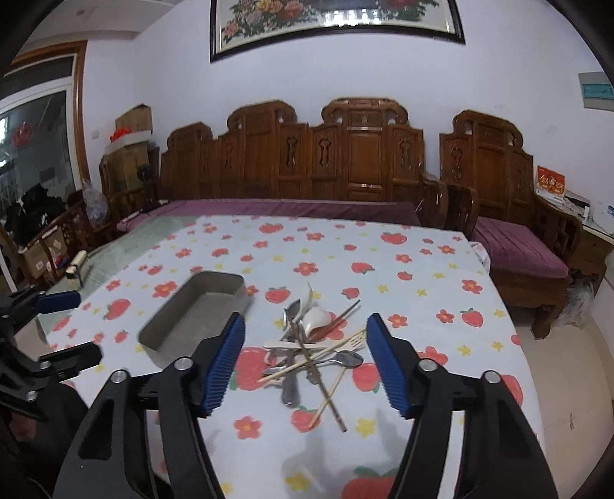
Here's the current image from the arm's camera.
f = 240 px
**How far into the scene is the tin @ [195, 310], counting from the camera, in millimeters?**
The camera is 419 millimeters from the tin @ [195, 310].

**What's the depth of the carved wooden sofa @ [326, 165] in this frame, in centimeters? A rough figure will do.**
Maybe 135 centimeters.

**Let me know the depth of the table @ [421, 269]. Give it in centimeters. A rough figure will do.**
It's 50 centimeters away.

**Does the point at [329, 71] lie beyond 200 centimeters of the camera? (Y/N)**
N.

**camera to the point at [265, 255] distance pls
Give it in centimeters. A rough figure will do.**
Around 60 centimeters.

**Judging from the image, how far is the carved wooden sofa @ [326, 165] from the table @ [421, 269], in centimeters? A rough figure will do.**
They're about 104 centimeters apart.

